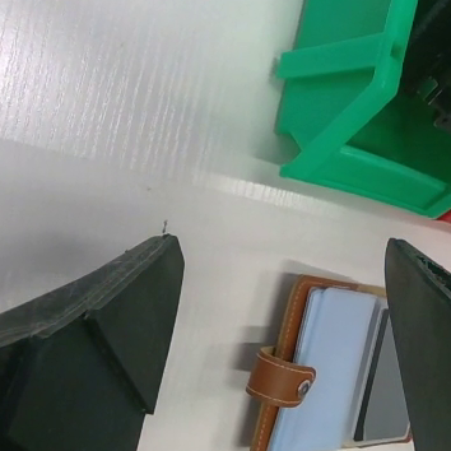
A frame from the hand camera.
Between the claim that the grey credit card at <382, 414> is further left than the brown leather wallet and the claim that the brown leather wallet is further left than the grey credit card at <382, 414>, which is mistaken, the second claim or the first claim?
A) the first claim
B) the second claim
A) the first claim
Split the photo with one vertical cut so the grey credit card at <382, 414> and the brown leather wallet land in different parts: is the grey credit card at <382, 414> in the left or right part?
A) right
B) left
A) right
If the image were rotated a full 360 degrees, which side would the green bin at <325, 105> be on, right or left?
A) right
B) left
A) right
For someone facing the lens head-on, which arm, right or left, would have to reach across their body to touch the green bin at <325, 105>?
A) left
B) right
B) right
